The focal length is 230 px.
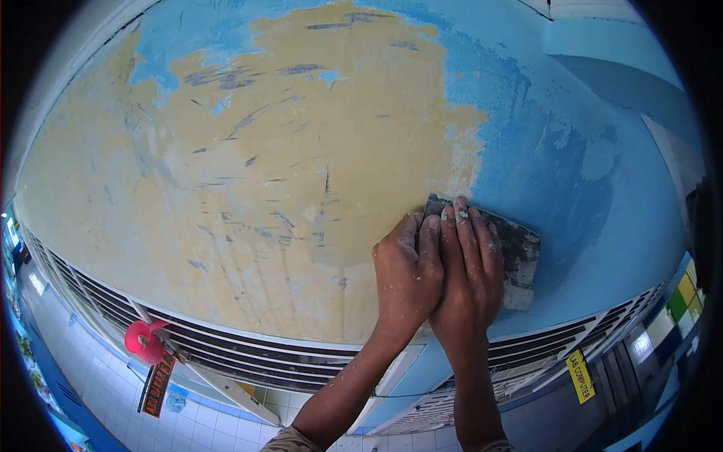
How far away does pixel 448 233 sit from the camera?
0.23 m

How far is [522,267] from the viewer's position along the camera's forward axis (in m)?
0.26

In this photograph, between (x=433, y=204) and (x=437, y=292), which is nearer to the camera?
(x=437, y=292)

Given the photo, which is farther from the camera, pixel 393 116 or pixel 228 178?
pixel 228 178

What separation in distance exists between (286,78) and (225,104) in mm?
71

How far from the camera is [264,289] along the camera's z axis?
1.137 ft

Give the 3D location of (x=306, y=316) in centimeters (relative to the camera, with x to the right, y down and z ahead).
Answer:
(-9.1, 14.3, 38.5)

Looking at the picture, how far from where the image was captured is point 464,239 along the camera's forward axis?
0.23m

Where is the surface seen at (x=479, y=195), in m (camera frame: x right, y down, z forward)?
(0.144, -0.048, 0.248)

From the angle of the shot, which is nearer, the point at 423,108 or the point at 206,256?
the point at 423,108

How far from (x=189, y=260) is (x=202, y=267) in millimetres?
27

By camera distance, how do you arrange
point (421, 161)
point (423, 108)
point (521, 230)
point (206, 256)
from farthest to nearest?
1. point (206, 256)
2. point (521, 230)
3. point (421, 161)
4. point (423, 108)

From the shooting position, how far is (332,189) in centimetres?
24.8

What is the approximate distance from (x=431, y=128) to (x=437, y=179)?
2.28 inches

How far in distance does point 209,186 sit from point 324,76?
18.5 cm

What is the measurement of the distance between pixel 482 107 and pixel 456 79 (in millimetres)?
40

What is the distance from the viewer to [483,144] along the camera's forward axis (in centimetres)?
21.2

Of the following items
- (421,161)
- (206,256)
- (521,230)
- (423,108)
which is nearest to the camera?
(423,108)

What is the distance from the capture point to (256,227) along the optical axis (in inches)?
10.89

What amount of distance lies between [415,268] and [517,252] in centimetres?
16.8

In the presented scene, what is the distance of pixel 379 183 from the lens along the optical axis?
243mm

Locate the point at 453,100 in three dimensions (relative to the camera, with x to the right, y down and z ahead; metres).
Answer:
(0.093, -0.133, 0.187)

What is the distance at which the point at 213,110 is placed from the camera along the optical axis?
0.18m
